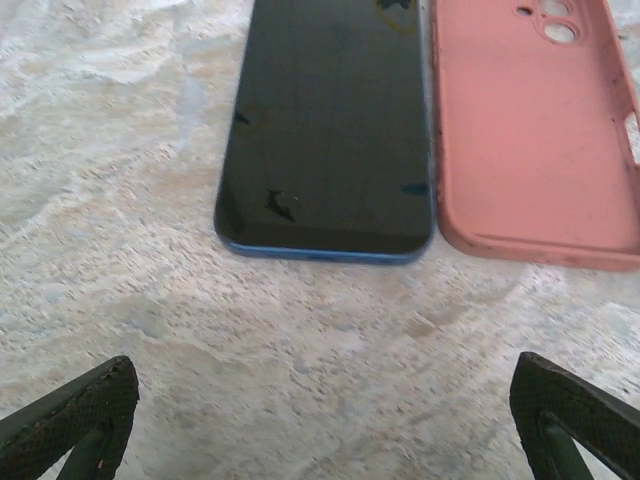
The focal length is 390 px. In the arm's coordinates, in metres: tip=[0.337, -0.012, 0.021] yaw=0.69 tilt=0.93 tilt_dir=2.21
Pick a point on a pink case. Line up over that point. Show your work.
Pink case: pixel (535, 131)
Spot straight below the gripper: (320, 384)
Offset right in the image ≈ 0.083 m
Offset up in the image ≈ 0.090 m
Image right, in the arm's axes = (cos(yaw), sin(yaw)) = (cos(0.69), sin(0.69)) = (0.771, 0.637)
Image up, in the arm's axes = (-sin(yaw), cos(yaw)) = (-0.637, 0.771)
Move = offset right · image right + offset up · image up = 0.083 · (0.771, 0.637) + 0.090 · (-0.637, 0.771) = (0.007, 0.122) m
Target = tip + move = (0.337, -0.012) + (0.007, 0.122) = (0.344, 0.110) m
Length of the move = √(0.007² + 0.122²) = 0.122 m
Lined up to begin with (within 0.02 m)? 0.122 ≥ 0.02, so no
